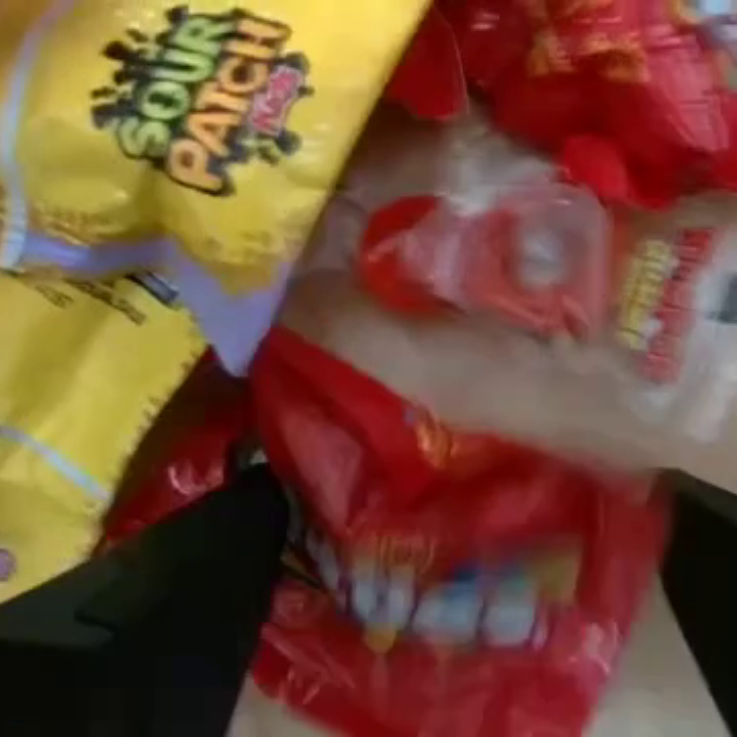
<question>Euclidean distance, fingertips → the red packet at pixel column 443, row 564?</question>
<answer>1.8 cm</answer>
